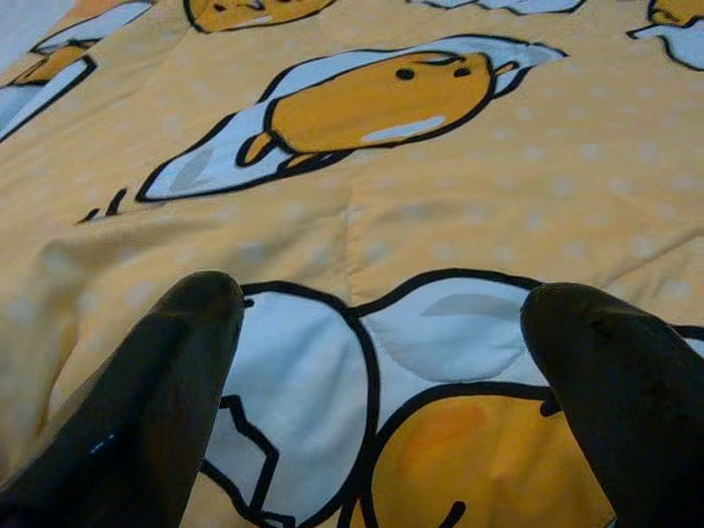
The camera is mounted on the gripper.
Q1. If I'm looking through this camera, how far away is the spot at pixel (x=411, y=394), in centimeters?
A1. ~18.6 cm

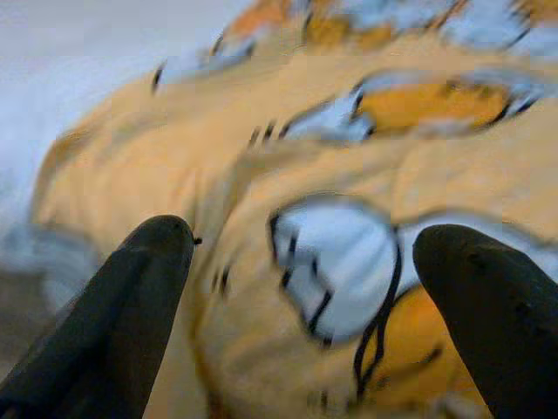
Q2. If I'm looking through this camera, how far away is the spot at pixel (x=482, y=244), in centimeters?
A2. ~7.9 cm

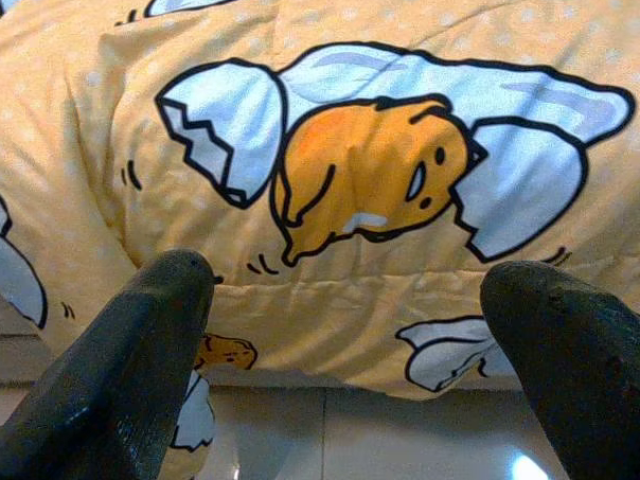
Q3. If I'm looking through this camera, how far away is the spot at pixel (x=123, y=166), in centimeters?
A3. ~33.3 cm

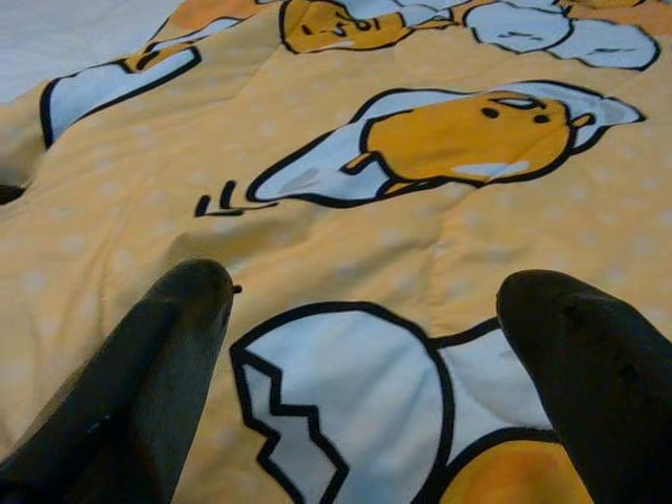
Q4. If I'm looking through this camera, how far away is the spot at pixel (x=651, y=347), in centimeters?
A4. ~6.4 cm

